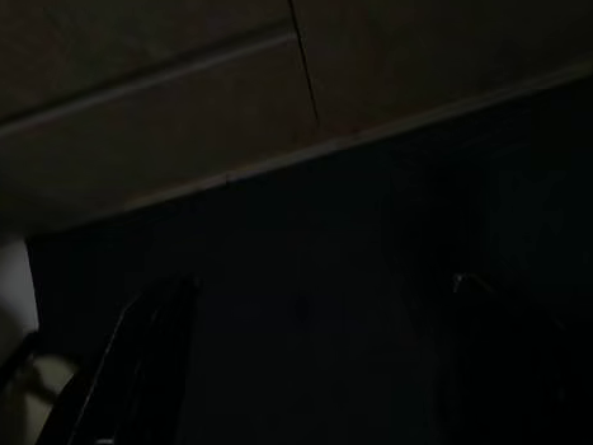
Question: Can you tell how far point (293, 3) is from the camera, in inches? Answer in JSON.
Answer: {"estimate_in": 13.9}

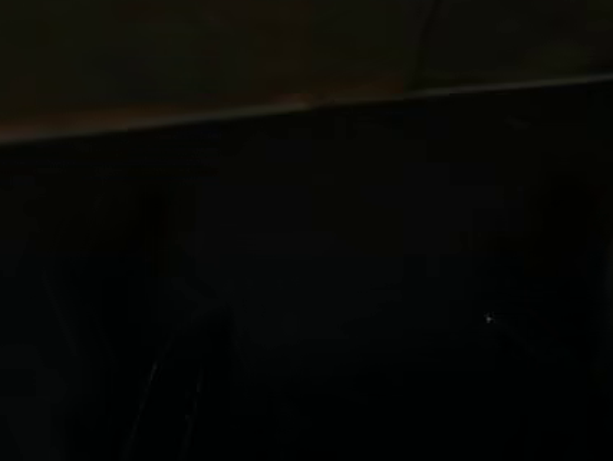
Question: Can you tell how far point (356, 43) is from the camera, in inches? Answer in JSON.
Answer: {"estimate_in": 21.4}

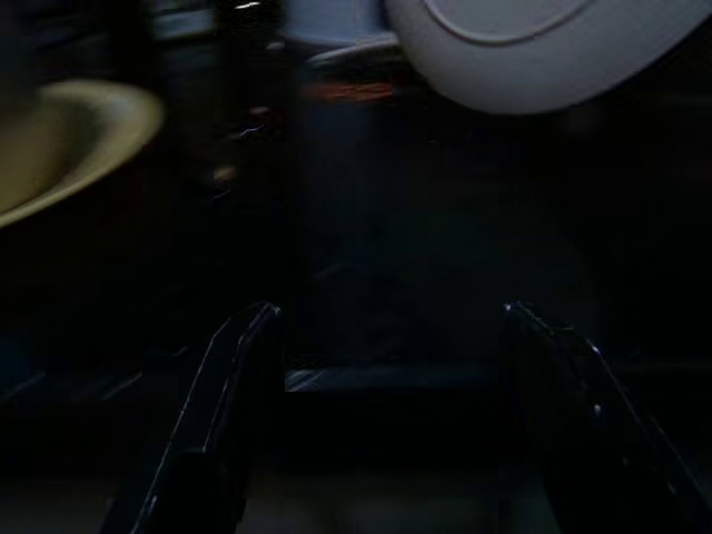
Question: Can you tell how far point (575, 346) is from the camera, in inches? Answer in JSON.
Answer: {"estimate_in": 3.1}

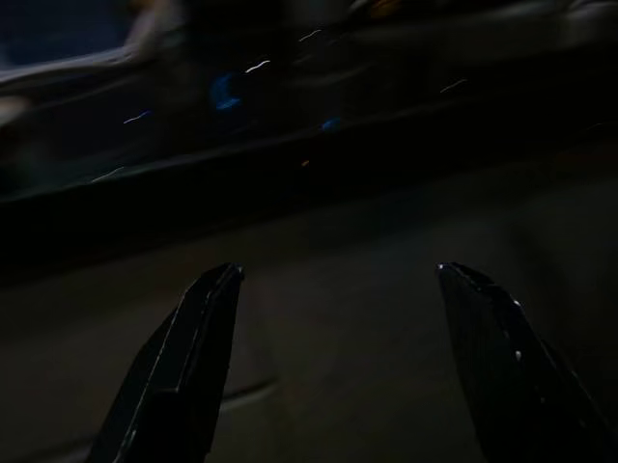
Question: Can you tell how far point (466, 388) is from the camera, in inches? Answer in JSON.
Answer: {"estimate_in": 3.6}

